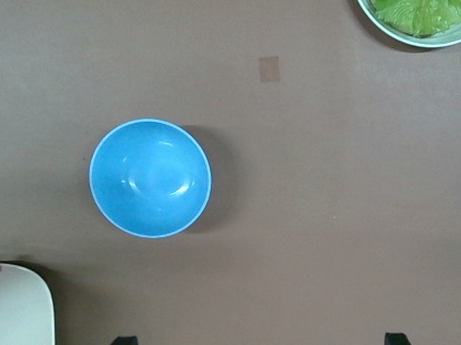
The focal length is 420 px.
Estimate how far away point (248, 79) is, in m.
0.50
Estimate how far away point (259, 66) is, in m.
0.50
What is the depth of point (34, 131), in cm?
50.3
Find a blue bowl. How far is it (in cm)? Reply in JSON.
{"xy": [150, 170], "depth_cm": 50.6}
